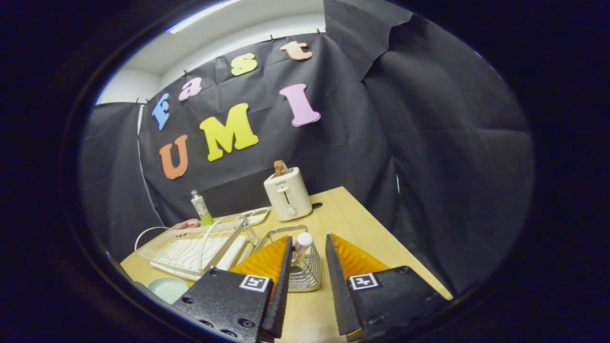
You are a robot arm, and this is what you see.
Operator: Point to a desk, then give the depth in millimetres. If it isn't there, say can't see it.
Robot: column 367, row 224, 302 millimetres
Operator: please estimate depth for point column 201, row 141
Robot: Depth: 775 millimetres.
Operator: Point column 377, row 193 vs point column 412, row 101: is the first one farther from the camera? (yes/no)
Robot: Yes.
